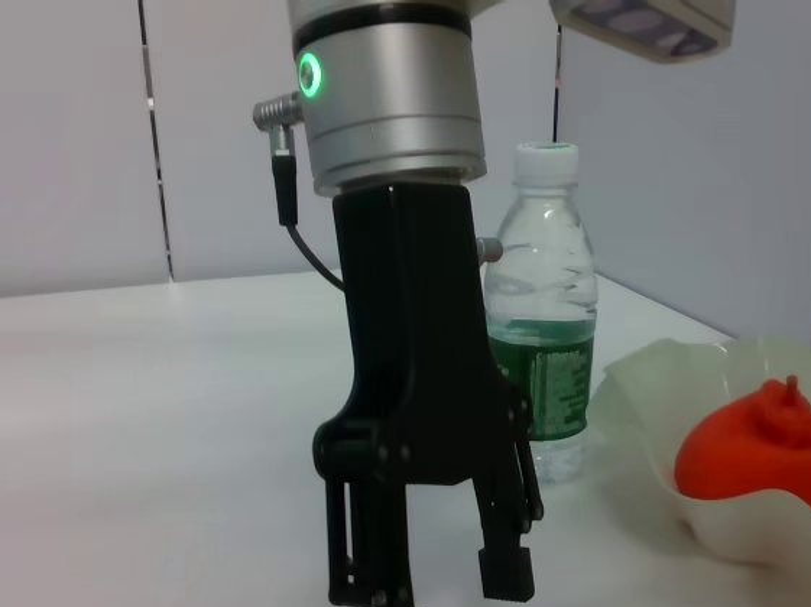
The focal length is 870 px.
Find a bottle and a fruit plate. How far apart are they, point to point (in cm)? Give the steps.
Bottle: pixel (541, 288), depth ≈ 43.6 cm
Fruit plate: pixel (657, 393), depth ≈ 49.7 cm
Offset across the image ≈ 9.0 cm
Depth offset = 49.7 - 43.6 = 6.1 cm
Total distance = √(offset across the image² + depth offset²) = √(9.0² + 6.1²) = 10.9 cm
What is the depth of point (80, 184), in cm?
79.3
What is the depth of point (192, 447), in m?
0.510
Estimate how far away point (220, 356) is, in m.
0.648
